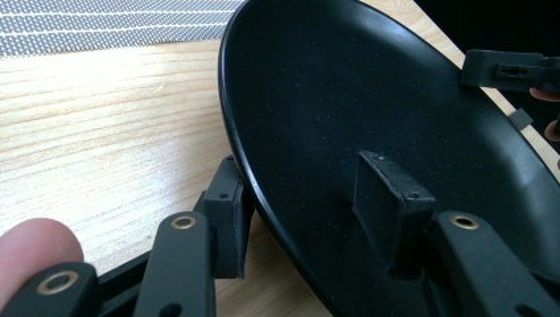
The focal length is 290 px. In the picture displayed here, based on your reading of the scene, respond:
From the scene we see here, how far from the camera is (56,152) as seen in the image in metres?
0.12

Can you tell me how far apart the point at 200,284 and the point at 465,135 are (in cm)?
21.0

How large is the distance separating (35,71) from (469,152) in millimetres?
254

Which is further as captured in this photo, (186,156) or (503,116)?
(503,116)

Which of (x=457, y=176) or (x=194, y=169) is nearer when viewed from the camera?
(x=194, y=169)

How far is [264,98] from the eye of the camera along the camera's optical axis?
137mm

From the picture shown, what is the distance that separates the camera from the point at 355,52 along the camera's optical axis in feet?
0.66

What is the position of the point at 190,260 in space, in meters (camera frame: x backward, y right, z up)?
(-0.058, -0.018, -0.021)

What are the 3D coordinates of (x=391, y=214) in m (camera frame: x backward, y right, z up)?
(-0.077, 0.031, -0.015)

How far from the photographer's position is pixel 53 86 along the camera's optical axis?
12.9 centimetres

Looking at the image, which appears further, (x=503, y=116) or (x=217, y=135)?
(x=503, y=116)

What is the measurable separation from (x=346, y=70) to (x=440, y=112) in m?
0.07

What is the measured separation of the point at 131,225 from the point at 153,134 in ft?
0.15

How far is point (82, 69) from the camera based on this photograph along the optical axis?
138 millimetres

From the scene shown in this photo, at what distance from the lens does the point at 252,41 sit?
13.9 cm

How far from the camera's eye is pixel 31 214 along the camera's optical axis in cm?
10.3

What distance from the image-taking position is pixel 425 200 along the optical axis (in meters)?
0.07

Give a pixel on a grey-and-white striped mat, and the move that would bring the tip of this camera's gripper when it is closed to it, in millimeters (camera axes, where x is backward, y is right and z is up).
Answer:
(99, 25), offset (-43, -109, 79)
